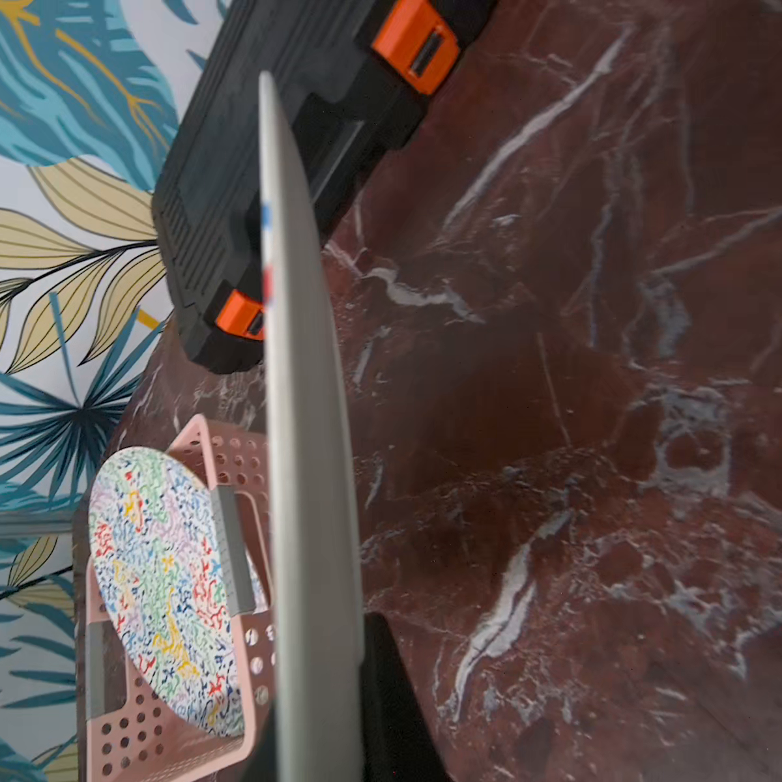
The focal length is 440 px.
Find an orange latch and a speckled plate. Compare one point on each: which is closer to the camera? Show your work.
Orange latch: at (418, 47), depth: about 28.2 cm
Speckled plate: at (153, 544), depth: about 41.3 cm
Depths: 28.2 < 41.3
Closer: orange latch
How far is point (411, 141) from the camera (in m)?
0.335
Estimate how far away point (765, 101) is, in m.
0.185
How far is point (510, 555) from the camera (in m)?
0.233
